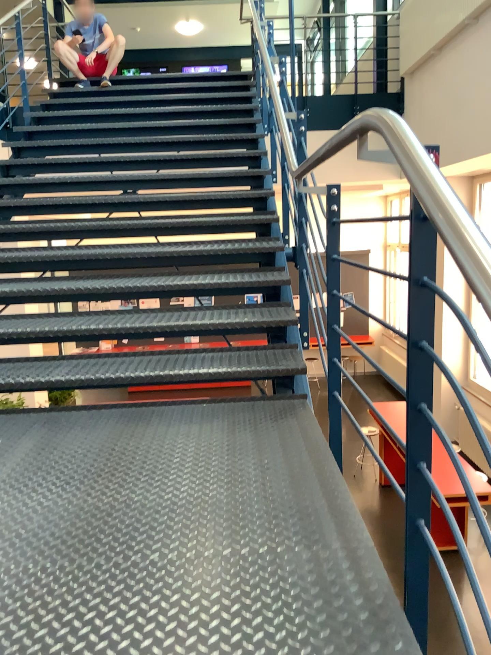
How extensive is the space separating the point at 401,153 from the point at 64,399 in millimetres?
2035

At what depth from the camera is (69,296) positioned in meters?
2.98

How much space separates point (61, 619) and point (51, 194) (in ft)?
11.0

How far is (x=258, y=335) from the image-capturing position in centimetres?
284

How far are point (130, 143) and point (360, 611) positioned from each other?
427 centimetres

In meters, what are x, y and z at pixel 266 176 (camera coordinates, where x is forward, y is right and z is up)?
(3.96, 0.16, 1.04)

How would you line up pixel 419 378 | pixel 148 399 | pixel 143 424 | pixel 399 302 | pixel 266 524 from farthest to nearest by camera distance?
pixel 148 399, pixel 143 424, pixel 266 524, pixel 399 302, pixel 419 378

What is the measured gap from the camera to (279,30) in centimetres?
340

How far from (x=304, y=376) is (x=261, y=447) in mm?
574

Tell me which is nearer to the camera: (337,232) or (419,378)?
(419,378)

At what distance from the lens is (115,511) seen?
61.1 inches

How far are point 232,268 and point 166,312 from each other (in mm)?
543

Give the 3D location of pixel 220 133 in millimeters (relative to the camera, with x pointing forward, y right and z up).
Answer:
(4598, -206, 1576)

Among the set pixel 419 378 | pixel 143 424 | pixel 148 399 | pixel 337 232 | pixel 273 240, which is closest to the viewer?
pixel 419 378

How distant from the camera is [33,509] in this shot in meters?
1.59

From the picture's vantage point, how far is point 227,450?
1.96m

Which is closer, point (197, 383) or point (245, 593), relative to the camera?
point (245, 593)

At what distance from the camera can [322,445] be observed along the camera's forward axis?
208 cm

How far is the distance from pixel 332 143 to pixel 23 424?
1.77m

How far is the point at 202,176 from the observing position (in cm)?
415

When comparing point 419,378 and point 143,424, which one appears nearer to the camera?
point 419,378

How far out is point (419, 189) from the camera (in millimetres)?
745

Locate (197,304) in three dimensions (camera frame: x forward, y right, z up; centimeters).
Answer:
(298, -26, 9)
